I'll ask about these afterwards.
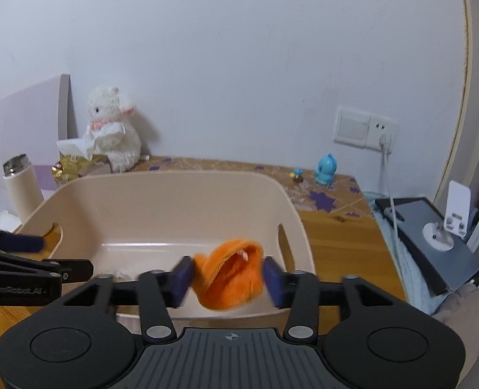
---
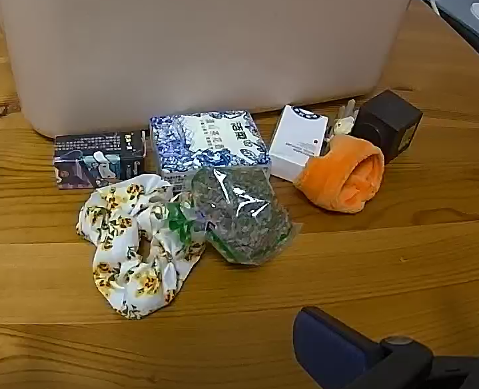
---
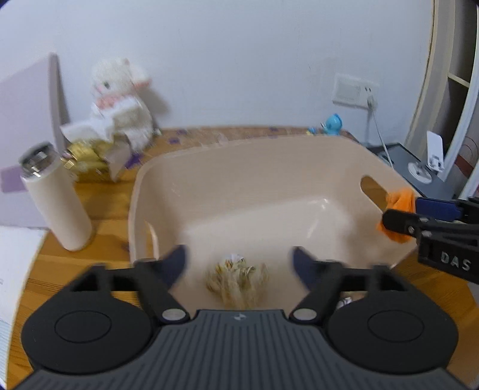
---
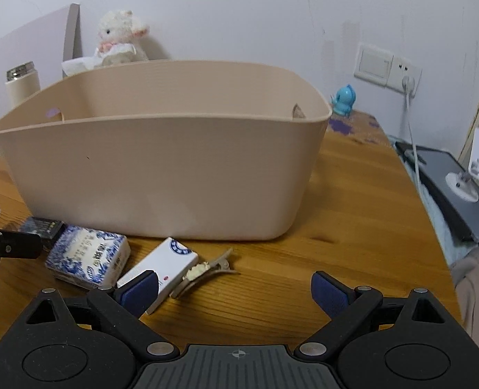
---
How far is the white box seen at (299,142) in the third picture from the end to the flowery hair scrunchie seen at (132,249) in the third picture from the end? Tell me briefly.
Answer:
13.6 cm
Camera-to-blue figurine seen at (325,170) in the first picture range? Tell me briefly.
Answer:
Estimated at 52.9 cm.
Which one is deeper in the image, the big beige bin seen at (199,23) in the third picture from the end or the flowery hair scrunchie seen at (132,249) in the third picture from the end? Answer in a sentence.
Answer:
The big beige bin is further away.
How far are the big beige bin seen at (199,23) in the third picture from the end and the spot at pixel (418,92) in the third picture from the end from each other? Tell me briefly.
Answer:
About 23.8 cm.
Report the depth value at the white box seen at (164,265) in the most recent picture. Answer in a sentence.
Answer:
Its depth is about 18.1 cm.
